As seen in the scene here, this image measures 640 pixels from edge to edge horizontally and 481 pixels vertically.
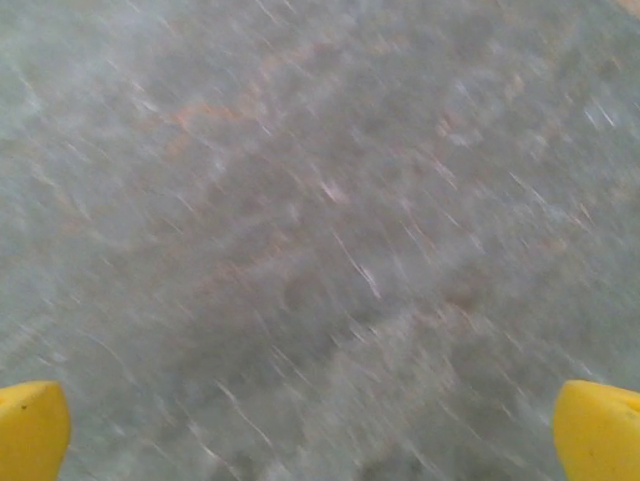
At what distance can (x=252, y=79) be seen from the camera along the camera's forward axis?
229mm

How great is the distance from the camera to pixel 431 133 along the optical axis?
0.204 meters

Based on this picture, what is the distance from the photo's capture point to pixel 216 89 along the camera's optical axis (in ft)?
0.751

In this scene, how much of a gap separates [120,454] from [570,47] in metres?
0.246

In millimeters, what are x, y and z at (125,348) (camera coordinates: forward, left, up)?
(174, 70, -39)

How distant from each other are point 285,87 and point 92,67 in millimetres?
105

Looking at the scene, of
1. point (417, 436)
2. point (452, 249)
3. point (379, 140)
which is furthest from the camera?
point (379, 140)

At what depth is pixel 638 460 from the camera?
75 mm

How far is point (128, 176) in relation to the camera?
0.210m

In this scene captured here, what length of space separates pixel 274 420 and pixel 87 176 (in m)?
0.135

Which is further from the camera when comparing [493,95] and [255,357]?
[493,95]

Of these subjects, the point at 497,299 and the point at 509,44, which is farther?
the point at 509,44

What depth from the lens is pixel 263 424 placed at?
158mm

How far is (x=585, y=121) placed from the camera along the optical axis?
0.655 feet

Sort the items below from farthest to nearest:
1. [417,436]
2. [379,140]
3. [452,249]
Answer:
[379,140] → [452,249] → [417,436]

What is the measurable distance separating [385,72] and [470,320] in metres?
0.121

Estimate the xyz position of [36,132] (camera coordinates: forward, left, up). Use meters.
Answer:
(0.227, 0.136, 0.052)

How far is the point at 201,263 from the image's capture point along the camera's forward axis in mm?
187

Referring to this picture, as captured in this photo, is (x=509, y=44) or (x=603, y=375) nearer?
(x=603, y=375)

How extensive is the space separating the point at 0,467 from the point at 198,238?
122 mm

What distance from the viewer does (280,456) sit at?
0.153m

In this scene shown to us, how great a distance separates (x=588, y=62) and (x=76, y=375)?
24.5 centimetres

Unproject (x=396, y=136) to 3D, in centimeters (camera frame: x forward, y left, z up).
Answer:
(20.5, -3.2, 4.4)
